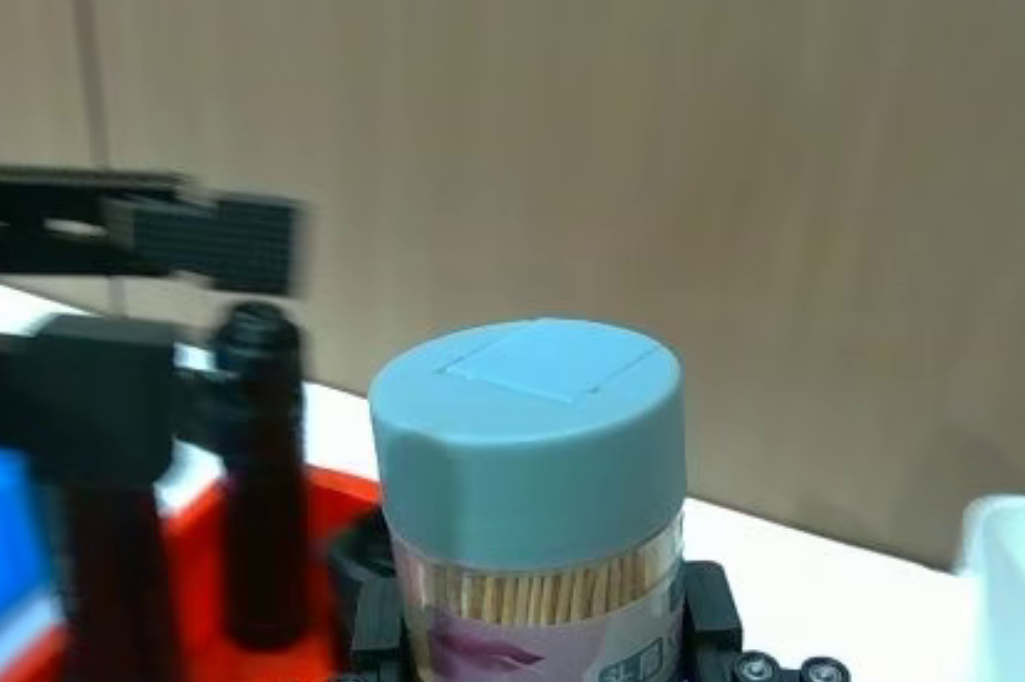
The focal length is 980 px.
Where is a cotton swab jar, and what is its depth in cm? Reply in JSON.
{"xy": [529, 435], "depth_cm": 12.2}
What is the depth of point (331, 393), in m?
0.655
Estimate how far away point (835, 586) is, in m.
0.517
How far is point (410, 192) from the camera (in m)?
0.575
